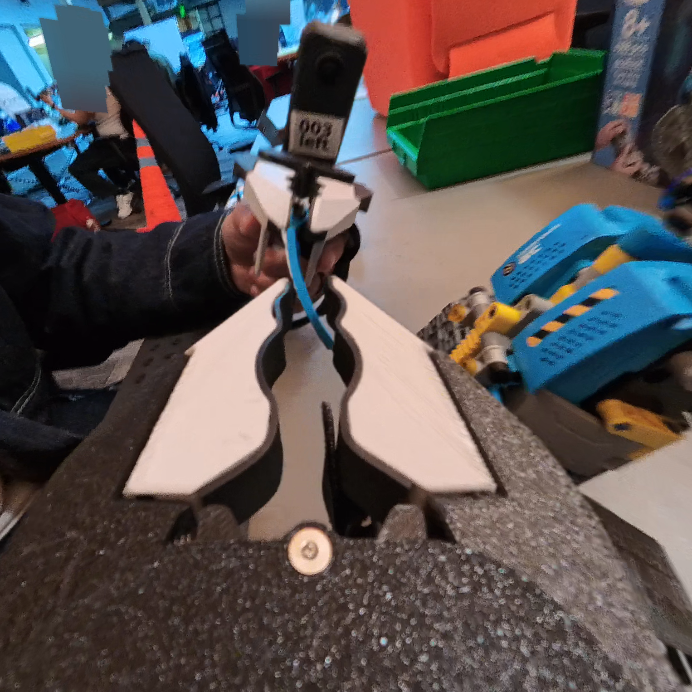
**Please compare the spot at <101, 186> and the spot at <374, 411> and say which is nearer to the camera. Tell me briefly.**
The spot at <374, 411> is closer.

**Please compare the spot at <379, 606> and the spot at <172, 410> and say which is nearer to the camera. Tell me briefly.**
The spot at <379, 606> is closer.

**Please compare the spot at <23, 464> and the spot at <638, 466> and say which is nearer to the camera. Tell me briefly.**
The spot at <638, 466> is closer.

**For the log: distance between the spot at <101, 186> and the spot at <638, 466>, in m? Tell me briefly.**
It's about 3.749m.

**Estimate the camera's range to the spot at <120, 325>. Report lengths in m. Tell me briefly.**
It's about 0.379m away.

